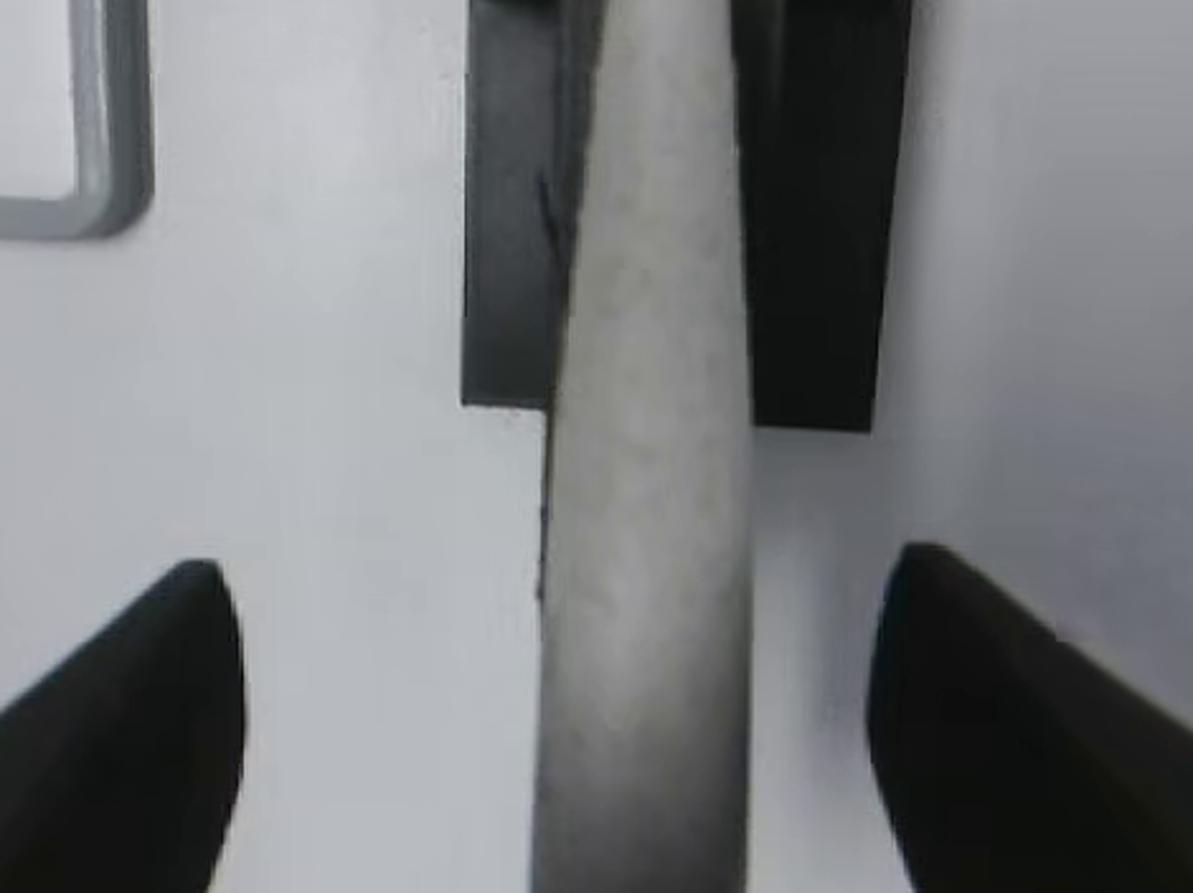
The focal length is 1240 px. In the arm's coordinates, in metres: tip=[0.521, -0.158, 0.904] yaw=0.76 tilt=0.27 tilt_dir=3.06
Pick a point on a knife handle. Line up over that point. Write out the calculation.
Knife handle: at (645, 442)
Where the gripper would land: (666, 384)
Offset right in the picture: about 0.009 m
Offset up in the picture: about 0.027 m, ignoring height (the point only appears below the landing spot because of the viewpoint)
Picture right, in the arm's axes = (cos(yaw), sin(yaw)) = (cos(0.76), sin(0.76)) = (0.725, 0.689)
Picture up, in the arm's axes = (-sin(yaw), cos(yaw)) = (-0.689, 0.725)
Move = offset right * picture right + offset up * picture up = 0.009 * (0.725, 0.689) + 0.027 * (-0.689, 0.725) = (-0.012, 0.026) m
Target = tip + move = (0.521, -0.158) + (-0.012, 0.026) = (0.509, -0.132) m
Length of the move = sqrt((-0.012)^2 + 0.026^2) = 0.029 m
Lined up already (within 0.02 m)? 0.029 >= 0.02, so no
